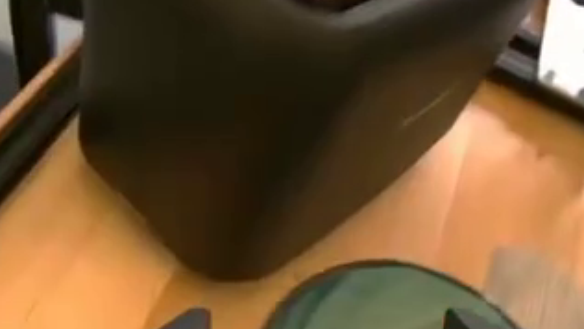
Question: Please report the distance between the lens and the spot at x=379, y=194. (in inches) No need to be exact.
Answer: 16 in

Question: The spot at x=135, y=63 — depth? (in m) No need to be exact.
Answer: 0.26 m

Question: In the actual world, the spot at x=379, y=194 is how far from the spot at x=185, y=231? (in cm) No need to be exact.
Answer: 15 cm

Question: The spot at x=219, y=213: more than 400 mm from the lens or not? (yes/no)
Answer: no

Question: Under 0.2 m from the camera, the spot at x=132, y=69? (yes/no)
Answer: no

